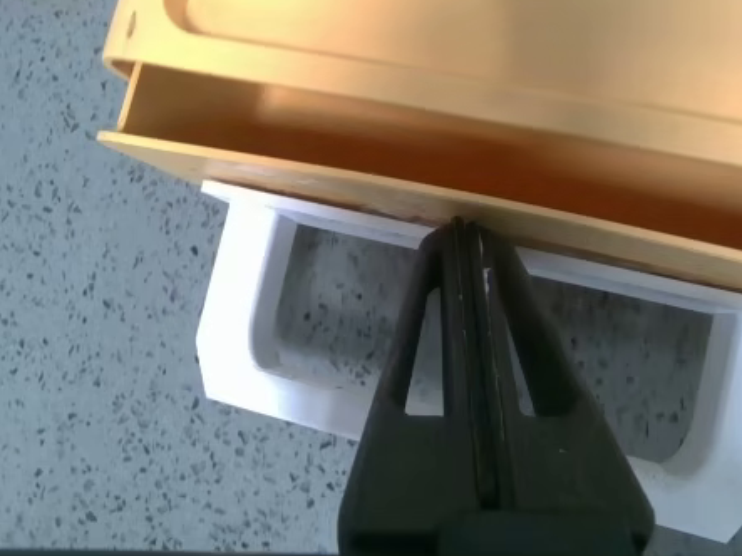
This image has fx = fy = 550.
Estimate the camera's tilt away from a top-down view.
14°
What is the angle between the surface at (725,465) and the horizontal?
2°
